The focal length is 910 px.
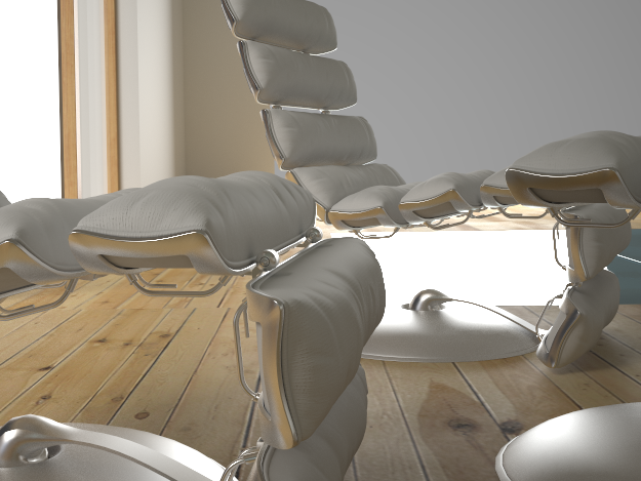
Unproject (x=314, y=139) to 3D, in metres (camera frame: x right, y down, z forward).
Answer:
(-0.01, -0.22, 2.00)

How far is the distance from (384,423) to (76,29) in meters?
3.44

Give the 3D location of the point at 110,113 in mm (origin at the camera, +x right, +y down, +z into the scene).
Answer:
(-1230, -742, 5228)

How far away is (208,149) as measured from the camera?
24.5ft

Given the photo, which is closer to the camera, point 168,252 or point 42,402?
point 168,252

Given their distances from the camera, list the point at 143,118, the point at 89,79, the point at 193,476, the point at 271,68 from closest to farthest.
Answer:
1. the point at 193,476
2. the point at 271,68
3. the point at 89,79
4. the point at 143,118

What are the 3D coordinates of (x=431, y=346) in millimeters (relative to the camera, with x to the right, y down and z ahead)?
(224, 213, 1878)

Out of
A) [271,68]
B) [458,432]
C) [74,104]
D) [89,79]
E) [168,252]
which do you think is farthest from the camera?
[89,79]

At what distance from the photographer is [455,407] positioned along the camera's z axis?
1.52 m

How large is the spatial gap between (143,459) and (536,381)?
876mm

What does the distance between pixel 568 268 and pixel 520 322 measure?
12.3 inches

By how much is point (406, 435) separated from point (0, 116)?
244cm

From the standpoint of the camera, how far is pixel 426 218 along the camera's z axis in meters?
1.88

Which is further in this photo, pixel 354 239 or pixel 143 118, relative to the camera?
pixel 143 118

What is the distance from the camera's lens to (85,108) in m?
4.62

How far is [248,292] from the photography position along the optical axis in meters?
0.78

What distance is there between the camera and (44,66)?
3872 millimetres

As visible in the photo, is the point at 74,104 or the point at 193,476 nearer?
the point at 193,476

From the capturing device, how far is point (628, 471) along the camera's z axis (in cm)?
108

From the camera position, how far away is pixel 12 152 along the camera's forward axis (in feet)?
11.3

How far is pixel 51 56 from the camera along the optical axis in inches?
157

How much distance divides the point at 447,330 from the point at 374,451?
0.67 meters

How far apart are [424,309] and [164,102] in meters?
4.62
